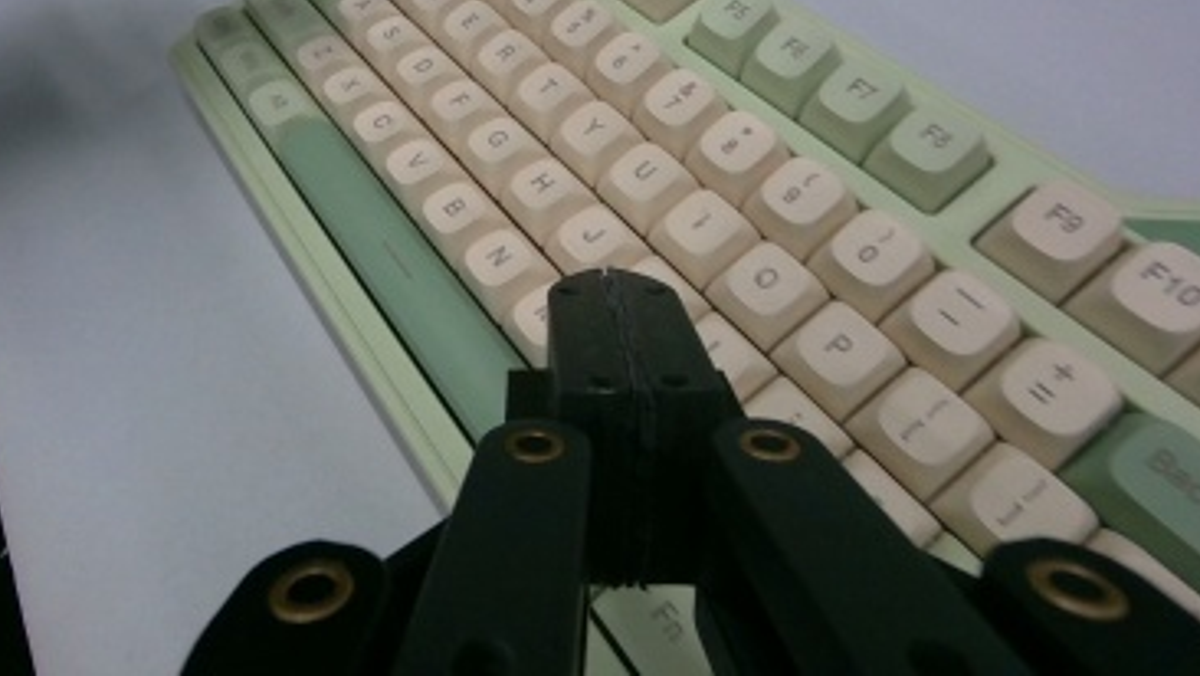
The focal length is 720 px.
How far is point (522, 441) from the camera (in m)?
0.071
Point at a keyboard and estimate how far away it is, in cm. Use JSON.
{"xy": [516, 103], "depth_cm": 18.4}
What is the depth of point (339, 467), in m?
0.170
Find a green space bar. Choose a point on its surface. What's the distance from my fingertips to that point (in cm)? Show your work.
Where the fingertips would meet: at (599, 323), depth ~ 11.2 cm
Green space bar: at (460, 346), depth ~ 15.1 cm
Forward = object depth - fingertip depth = 15.1 - 11.2 = 3.9 cm
Right of the fingertips ~ -2.6 cm
Down from the fingertips ~ 0.7 cm
Total distance = sqrt(forward**2 + right**2 + down**2) = sqrt(3.9**2 + (-2.6)**2 + 0.7**2) = 4.7 cm
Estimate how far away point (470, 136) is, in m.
0.181
